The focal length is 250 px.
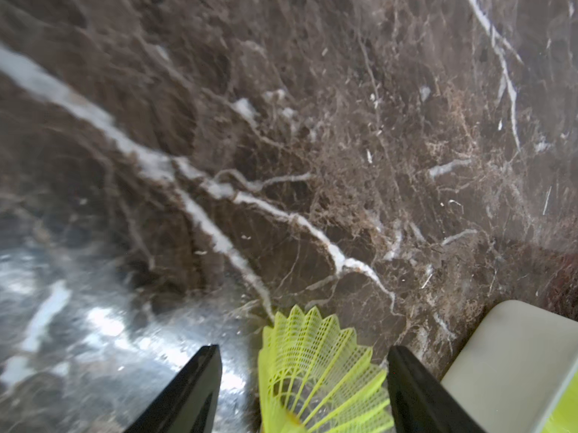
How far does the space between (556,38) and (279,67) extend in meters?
0.233

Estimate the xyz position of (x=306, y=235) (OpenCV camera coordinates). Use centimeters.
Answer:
(1.0, 0.9, 12.9)

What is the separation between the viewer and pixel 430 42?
0.439 ft

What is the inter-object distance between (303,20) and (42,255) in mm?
128

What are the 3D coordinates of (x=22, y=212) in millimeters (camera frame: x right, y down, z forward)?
(-85, -1, 85)

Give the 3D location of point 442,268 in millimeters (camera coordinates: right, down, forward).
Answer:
(116, 37, 182)

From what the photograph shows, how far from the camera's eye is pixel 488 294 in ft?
0.718

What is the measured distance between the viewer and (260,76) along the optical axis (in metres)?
0.104

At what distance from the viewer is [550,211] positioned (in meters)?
0.235

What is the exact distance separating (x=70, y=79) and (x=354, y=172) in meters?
0.117

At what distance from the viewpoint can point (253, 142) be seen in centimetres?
10.9

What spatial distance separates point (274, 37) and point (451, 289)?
0.204 metres

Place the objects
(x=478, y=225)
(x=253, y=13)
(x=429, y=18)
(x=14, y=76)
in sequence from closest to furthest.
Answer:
(x=14, y=76), (x=253, y=13), (x=429, y=18), (x=478, y=225)

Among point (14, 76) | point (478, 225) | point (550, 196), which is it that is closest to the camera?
point (14, 76)

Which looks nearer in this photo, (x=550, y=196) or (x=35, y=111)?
(x=35, y=111)

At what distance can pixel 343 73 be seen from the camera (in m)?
0.118

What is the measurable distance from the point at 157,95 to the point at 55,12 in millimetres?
31

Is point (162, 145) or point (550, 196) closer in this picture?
point (162, 145)

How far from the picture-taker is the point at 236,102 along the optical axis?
4.04 inches

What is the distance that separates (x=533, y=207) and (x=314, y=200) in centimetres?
23.4

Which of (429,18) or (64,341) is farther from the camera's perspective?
(429,18)

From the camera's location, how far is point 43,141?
8.3cm

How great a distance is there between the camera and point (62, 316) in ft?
0.313
